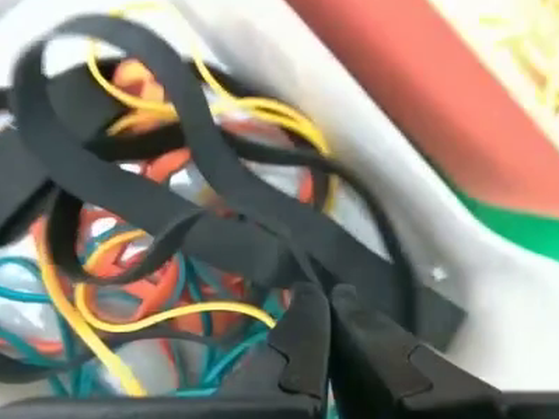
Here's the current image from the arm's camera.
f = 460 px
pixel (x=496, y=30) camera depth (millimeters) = 190
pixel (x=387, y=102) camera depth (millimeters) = 157
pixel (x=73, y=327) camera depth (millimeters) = 131
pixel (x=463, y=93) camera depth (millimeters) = 117
